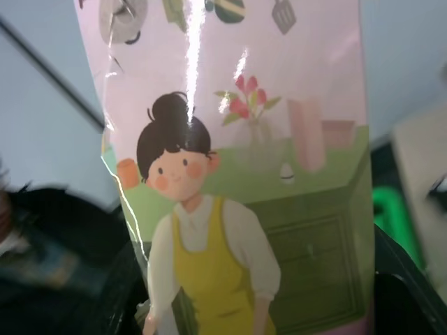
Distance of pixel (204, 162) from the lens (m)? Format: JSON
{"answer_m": 0.062}
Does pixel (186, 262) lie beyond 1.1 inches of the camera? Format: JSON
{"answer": true}
